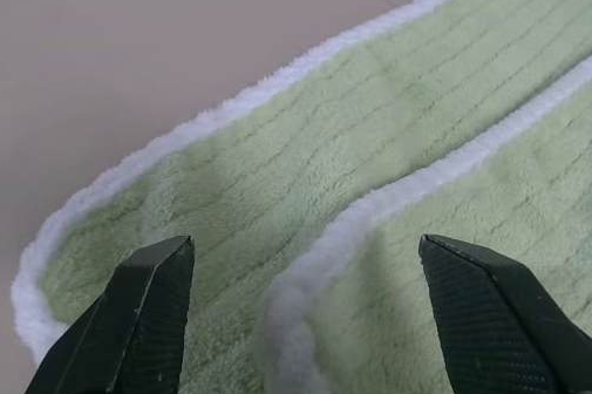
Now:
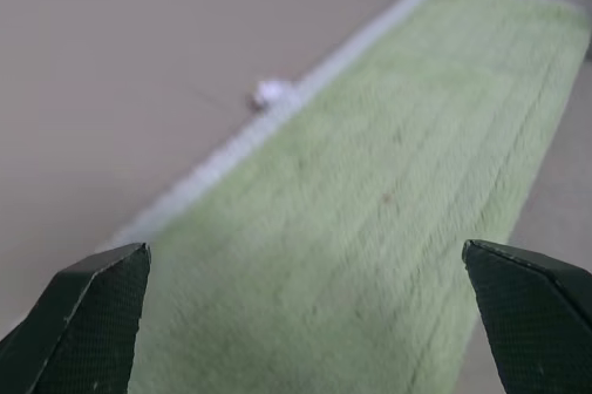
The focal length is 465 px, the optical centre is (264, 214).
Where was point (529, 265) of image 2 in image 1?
on the gripper
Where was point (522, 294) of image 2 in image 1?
on the gripper
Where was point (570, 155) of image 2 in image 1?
out of view
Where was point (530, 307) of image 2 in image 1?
on the gripper
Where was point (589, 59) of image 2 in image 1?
out of view
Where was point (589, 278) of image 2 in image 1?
on the gripper
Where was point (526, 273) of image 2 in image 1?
on the gripper
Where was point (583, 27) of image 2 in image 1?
out of view
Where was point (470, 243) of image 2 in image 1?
on the gripper
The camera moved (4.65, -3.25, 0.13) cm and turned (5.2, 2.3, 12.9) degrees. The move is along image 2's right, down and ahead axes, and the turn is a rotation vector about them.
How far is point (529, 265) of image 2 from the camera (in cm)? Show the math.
In image 1: it moves with the camera, so can't triangulate
Depth ≈ 8.1 cm
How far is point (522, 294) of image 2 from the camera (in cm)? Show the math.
In image 1: it moves with the camera, so can't triangulate
Depth ≈ 8.1 cm
